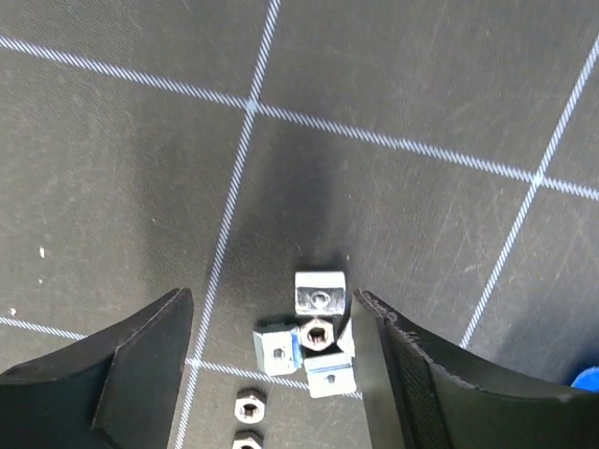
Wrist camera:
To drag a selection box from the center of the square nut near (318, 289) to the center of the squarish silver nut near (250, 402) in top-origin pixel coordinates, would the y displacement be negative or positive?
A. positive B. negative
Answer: A.
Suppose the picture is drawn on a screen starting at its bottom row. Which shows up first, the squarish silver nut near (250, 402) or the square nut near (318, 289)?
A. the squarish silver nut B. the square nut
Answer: A.
